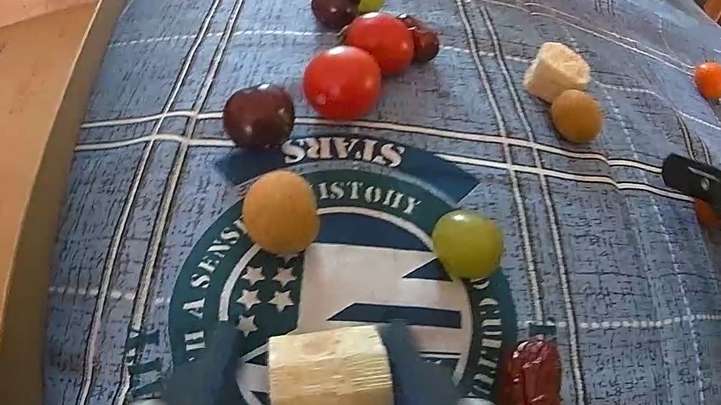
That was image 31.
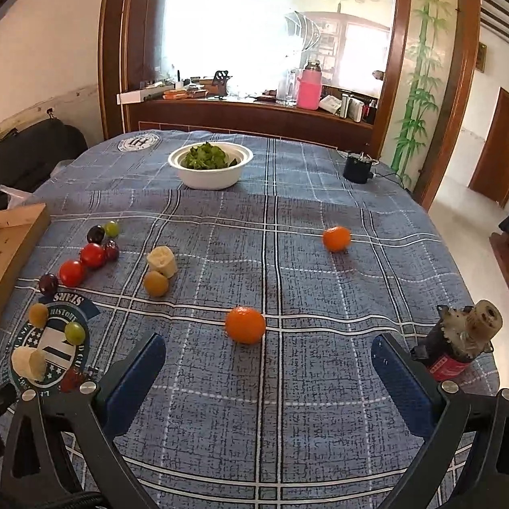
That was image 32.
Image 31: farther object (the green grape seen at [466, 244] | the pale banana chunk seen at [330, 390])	The green grape.
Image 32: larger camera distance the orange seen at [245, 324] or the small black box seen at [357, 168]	The small black box.
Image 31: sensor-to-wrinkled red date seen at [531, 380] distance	102 millimetres.
